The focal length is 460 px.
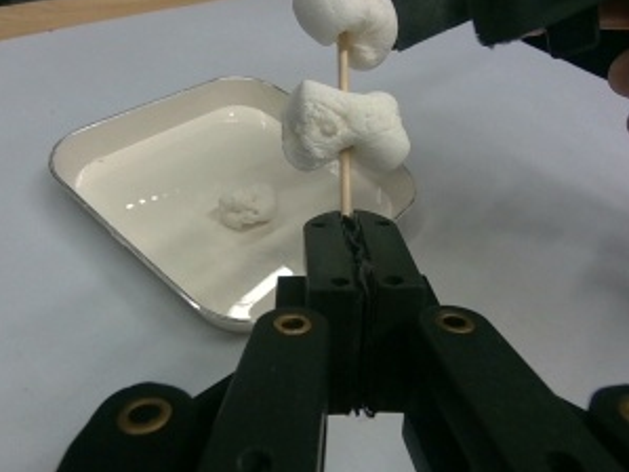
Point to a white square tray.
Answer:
(133, 119)

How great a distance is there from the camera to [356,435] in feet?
0.57

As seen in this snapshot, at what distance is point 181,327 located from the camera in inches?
7.50

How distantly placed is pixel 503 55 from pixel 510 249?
0.933 feet

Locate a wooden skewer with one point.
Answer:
(343,190)

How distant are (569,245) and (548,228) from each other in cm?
1.5

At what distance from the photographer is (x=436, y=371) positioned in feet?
0.22

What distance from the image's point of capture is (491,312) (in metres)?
0.23

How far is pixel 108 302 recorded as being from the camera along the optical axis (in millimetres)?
191

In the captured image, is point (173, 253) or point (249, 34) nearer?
point (173, 253)

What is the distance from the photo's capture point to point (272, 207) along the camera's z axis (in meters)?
0.23

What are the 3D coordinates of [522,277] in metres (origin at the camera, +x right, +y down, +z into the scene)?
(0.113, 0.022, 0.250)

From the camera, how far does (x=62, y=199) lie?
0.739 ft

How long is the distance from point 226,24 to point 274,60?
0.225 ft

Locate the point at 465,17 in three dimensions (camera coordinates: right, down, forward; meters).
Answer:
(0.060, -0.086, 0.181)

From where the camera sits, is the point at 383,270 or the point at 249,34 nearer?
the point at 383,270

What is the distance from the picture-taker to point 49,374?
6.56 inches

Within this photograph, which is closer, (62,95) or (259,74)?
(62,95)

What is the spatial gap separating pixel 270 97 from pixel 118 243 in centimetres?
14.5
